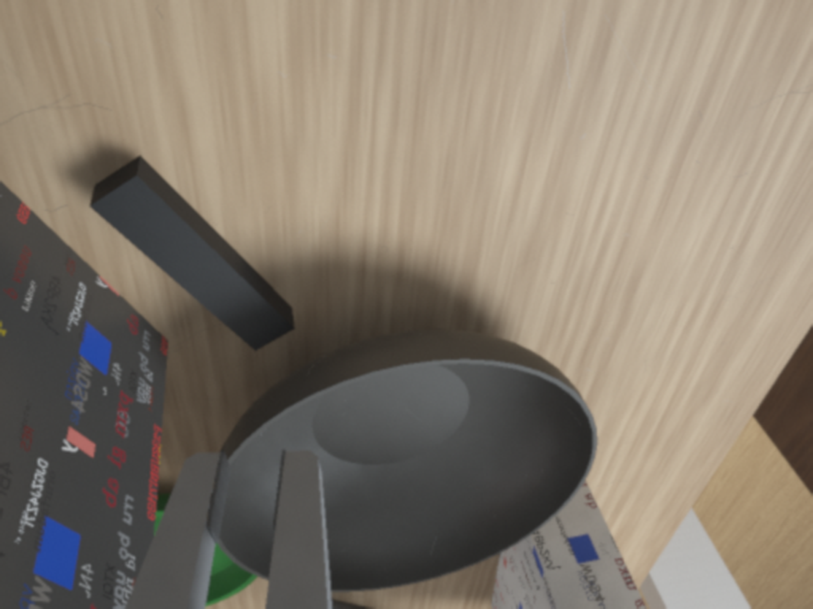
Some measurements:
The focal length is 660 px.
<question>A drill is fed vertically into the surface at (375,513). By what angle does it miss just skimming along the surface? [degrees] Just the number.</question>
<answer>58</answer>
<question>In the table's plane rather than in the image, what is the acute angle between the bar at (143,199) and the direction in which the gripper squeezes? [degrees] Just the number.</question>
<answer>62</answer>
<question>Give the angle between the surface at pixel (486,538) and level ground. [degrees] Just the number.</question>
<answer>80</answer>
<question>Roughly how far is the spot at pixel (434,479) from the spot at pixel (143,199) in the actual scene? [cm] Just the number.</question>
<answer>17.2</answer>
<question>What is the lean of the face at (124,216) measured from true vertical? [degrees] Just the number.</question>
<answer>90</answer>
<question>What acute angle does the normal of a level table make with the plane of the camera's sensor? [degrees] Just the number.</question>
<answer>46</answer>
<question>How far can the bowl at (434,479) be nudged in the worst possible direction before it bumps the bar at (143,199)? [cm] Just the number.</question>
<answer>1.1</answer>
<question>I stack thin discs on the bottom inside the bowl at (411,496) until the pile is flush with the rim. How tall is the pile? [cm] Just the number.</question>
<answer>3.5</answer>
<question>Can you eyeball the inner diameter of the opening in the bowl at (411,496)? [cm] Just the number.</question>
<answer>13.2</answer>
